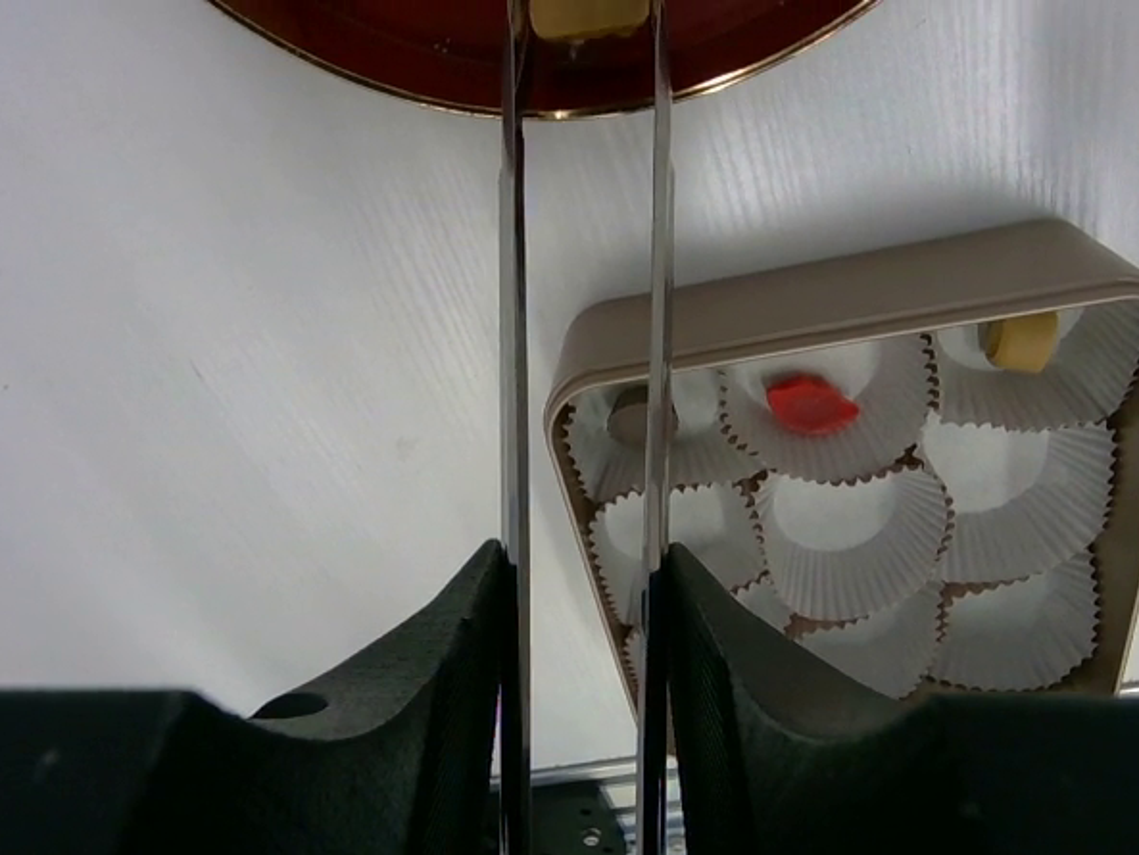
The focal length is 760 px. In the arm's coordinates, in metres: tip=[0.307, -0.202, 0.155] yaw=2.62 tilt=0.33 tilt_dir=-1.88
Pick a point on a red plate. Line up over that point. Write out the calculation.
Red plate: pixel (431, 52)
Spot straight below the gripper: (608, 370)
Gap right in the picture ≈ -0.055 m
Gap up in the picture ≈ 0.081 m
Picture right, in the arm's axes = (cos(yaw), sin(yaw)) = (cos(2.62), sin(2.62)) = (-0.867, 0.498)
Picture up, in the arm's axes = (-sin(yaw), cos(yaw)) = (-0.498, -0.867)
Move = gap right * picture right + gap up * picture up = -0.055 * (-0.867, 0.498) + 0.081 * (-0.498, -0.867) = (0.007, -0.098) m
New position = tip + move = (0.307, -0.202) + (0.007, -0.098) = (0.314, -0.300) m
Length of the move = sqrt(0.007^2 + (-0.098)^2) = 0.098 m
Lined up already (within 0.02 m)? 0.098 >= 0.02, so no
